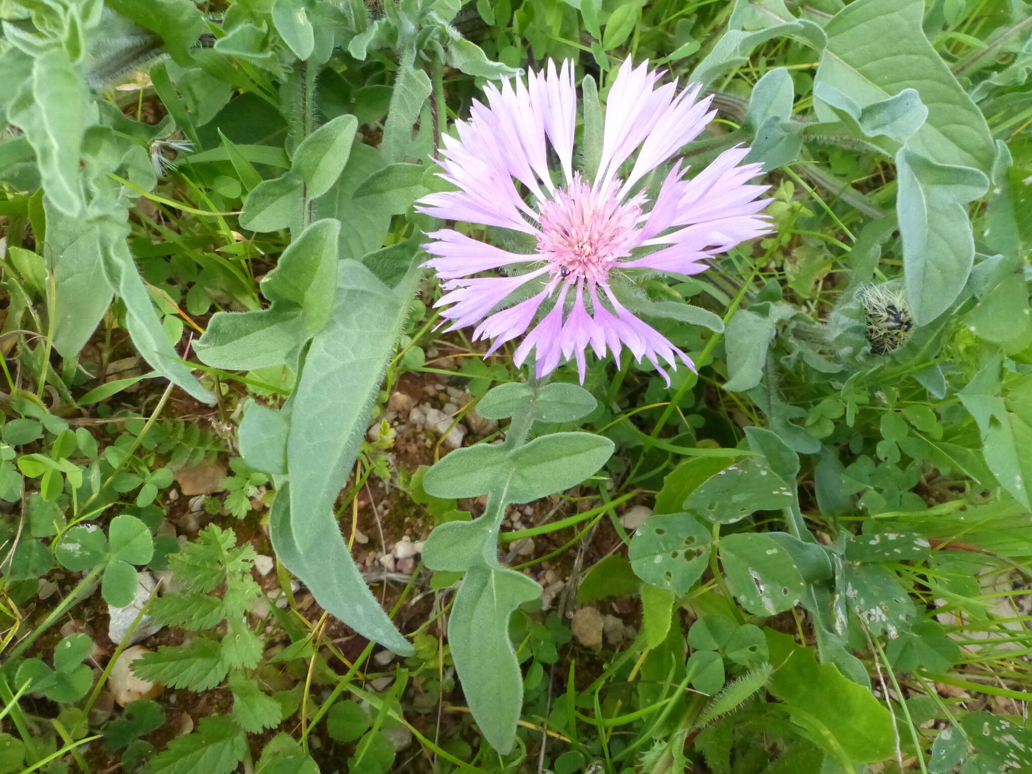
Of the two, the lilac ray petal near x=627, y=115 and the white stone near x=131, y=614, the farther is the white stone.
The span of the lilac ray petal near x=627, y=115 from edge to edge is 8 mm.
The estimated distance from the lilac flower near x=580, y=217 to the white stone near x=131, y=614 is 118 mm.
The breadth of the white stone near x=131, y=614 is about 12 mm.
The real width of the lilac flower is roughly 58 mm.
